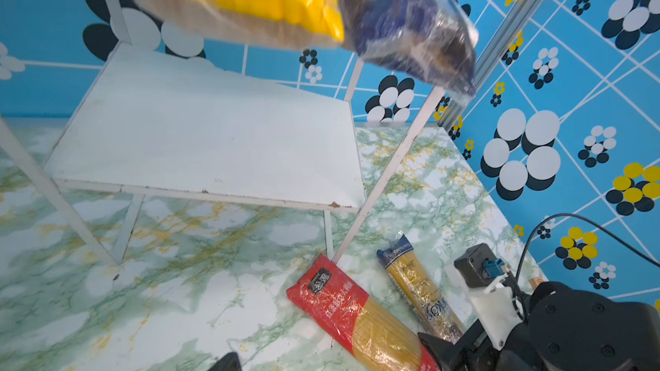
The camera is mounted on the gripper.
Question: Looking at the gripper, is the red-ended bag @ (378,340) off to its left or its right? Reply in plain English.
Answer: Right, as far as I can tell.

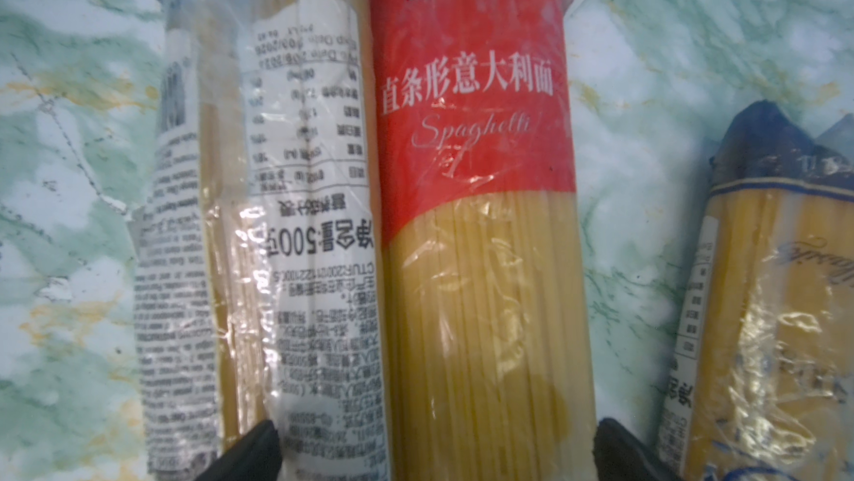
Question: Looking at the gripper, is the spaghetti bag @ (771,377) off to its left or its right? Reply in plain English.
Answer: Right, as far as I can tell.

